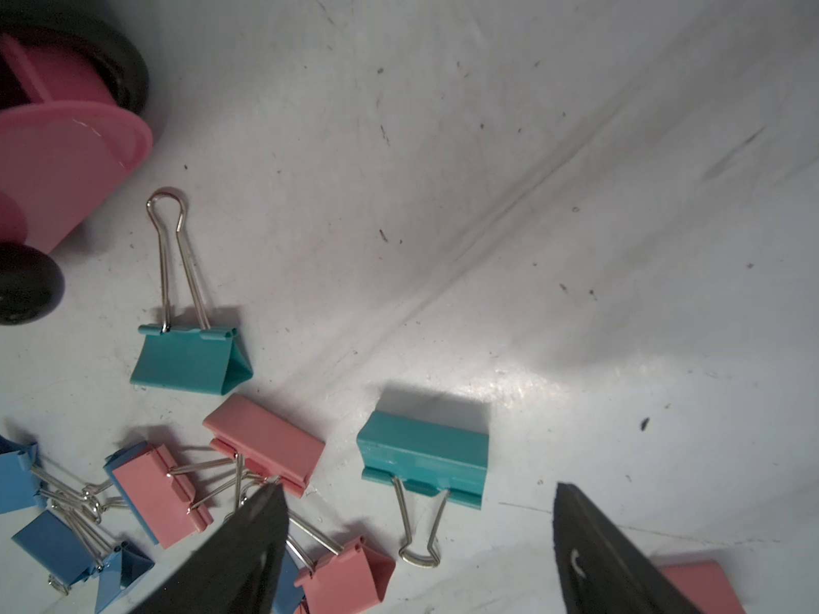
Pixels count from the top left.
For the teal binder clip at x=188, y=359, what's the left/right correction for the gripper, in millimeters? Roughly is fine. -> Probably 100 millimeters to the left.
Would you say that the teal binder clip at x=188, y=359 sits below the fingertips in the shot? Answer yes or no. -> No.
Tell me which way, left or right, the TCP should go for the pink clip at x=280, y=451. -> I'm going with left.
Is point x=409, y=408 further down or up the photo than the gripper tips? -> Point x=409, y=408 is further up in the photo.
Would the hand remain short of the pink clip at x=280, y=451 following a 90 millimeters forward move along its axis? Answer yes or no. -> No
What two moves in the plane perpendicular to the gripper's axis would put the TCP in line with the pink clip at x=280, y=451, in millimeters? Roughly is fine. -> It's 62 millimeters to the left and 32 millimeters down.
